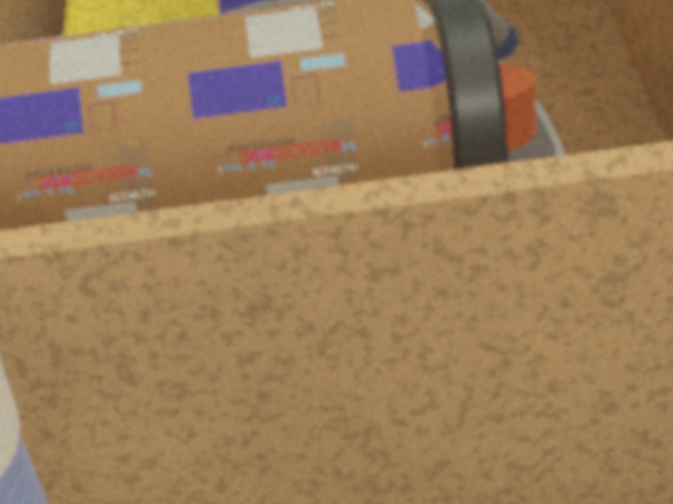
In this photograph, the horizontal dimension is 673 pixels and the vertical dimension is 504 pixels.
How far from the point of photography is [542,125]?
0.560 metres

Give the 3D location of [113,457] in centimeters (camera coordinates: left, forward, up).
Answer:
(6.0, 39.8, -5.6)

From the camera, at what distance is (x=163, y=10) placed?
617 millimetres

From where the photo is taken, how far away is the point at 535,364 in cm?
39.1

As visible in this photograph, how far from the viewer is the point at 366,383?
389 millimetres

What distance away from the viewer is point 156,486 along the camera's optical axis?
1.338 feet

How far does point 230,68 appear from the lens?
408 mm

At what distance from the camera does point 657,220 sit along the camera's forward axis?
362 millimetres

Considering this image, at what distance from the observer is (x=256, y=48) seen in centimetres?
41.1
